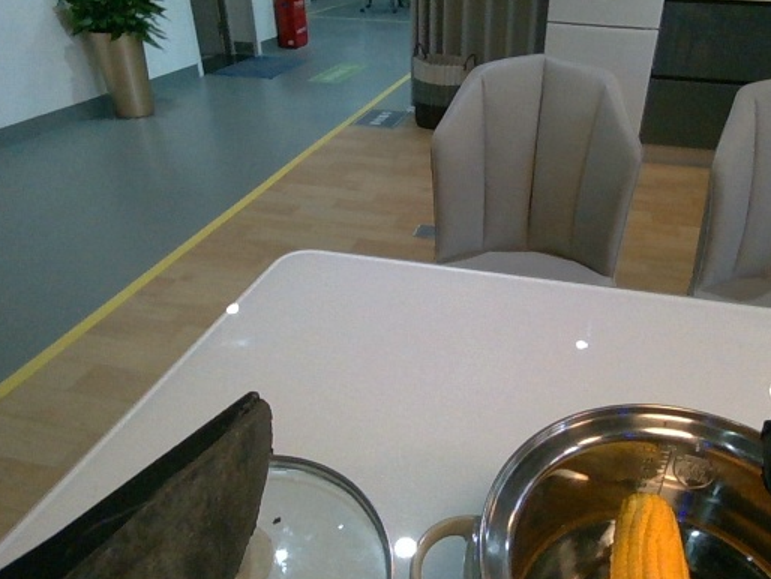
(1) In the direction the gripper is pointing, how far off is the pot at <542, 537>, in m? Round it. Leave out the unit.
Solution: 0.18
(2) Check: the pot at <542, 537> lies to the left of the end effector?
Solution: No
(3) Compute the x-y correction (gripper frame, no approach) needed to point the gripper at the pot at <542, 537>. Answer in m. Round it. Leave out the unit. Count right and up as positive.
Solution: 0.04, -0.26
